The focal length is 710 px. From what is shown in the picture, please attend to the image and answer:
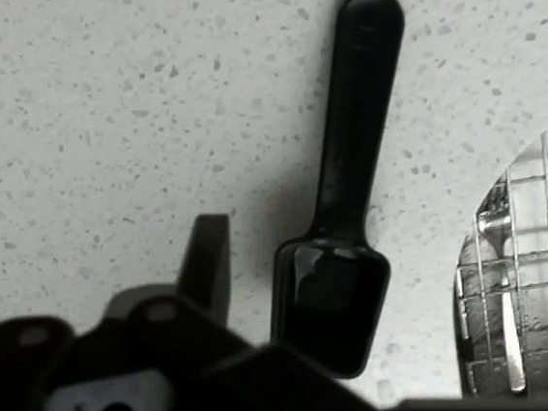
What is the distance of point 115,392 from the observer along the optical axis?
0.377 ft

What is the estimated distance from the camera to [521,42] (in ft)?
0.84

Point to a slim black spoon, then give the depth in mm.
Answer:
(346, 198), 266 mm

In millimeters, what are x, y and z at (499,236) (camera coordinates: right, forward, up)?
(170, 535, -23)

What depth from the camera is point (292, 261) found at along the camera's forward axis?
27.6cm

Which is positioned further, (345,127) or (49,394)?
(345,127)

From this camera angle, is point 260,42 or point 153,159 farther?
point 153,159

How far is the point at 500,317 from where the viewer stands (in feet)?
1.83

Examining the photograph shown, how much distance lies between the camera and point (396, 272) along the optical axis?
0.30 meters

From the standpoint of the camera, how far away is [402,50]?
260mm

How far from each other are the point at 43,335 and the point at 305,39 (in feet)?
0.59

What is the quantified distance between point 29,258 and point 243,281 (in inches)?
3.65

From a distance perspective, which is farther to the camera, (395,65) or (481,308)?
(481,308)

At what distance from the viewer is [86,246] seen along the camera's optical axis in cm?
30.4

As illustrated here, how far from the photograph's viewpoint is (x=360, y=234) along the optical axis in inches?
10.66

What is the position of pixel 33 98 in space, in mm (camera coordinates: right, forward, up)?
(-95, 279, 43)

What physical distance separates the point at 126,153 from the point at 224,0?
74 millimetres

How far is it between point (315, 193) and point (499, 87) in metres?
0.08
